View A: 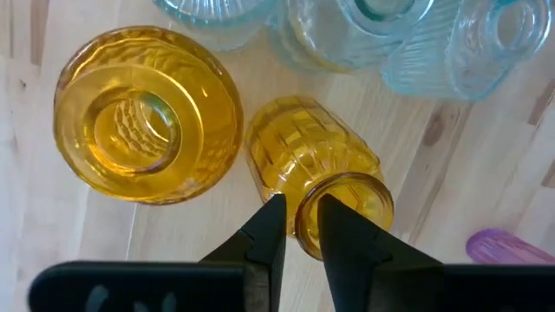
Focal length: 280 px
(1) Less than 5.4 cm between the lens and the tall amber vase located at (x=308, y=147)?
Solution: no
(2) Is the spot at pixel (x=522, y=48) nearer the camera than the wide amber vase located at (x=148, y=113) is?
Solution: no
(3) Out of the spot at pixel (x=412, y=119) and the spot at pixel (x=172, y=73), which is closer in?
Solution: the spot at pixel (x=172, y=73)
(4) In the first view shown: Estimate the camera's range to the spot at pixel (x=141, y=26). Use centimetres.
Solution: 20.4 cm
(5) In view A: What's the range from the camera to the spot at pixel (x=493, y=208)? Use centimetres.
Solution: 31.1 cm
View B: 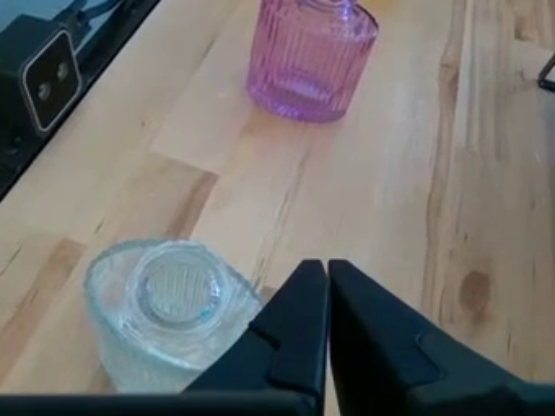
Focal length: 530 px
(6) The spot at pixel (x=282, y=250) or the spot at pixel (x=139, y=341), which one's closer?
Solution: the spot at pixel (x=139, y=341)
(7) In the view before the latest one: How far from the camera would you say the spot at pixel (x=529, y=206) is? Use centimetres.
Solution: 31.9 cm
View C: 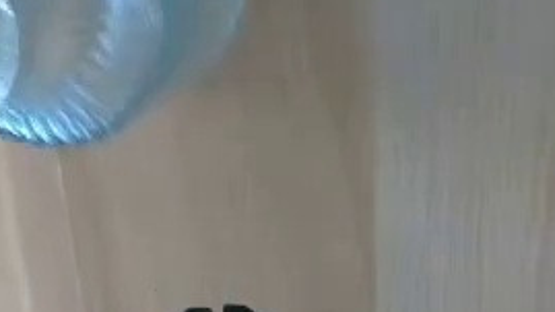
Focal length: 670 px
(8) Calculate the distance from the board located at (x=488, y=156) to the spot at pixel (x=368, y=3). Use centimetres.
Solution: 5.9 cm
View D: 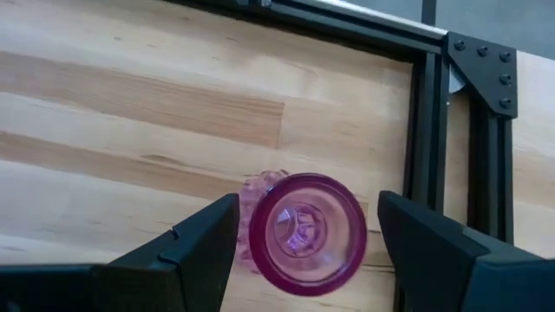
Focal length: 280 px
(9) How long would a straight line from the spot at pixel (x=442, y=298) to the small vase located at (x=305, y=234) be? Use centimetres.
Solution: 4.2 cm
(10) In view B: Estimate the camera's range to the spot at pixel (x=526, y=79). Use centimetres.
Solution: 41.4 cm
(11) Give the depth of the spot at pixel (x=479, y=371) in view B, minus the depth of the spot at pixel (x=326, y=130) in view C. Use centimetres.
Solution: -15.8 cm
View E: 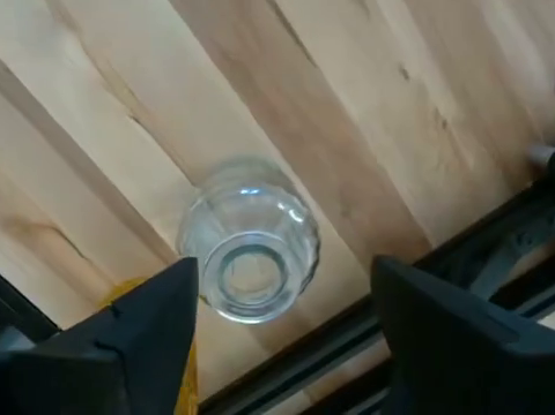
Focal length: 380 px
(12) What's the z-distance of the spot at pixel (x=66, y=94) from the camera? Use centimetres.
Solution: 19.6 cm
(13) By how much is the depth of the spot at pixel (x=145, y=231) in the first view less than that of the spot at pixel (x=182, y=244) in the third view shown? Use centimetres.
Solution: 3.3 cm
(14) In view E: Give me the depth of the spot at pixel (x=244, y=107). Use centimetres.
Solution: 21.0 cm
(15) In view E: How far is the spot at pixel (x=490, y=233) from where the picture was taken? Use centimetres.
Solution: 23.5 cm
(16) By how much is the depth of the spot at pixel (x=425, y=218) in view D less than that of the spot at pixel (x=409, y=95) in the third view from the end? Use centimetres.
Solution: 13.5 cm
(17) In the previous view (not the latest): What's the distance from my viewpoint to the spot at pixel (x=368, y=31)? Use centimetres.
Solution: 21.8 cm
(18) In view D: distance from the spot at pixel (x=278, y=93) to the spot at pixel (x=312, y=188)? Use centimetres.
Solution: 13.4 cm
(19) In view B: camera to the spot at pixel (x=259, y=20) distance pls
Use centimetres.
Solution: 30.7 cm
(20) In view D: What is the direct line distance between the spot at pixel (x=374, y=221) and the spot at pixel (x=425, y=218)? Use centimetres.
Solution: 13.1 cm
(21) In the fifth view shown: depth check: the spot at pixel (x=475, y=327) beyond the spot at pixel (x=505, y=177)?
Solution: no
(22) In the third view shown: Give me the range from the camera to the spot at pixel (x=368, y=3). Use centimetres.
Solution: 20.8 cm
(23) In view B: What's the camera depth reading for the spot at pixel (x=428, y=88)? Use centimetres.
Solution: 38.5 cm
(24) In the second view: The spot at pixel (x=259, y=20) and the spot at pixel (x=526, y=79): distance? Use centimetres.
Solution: 23.4 cm
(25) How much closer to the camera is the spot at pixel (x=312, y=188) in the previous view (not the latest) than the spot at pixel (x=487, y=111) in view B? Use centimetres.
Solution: 28.9 cm
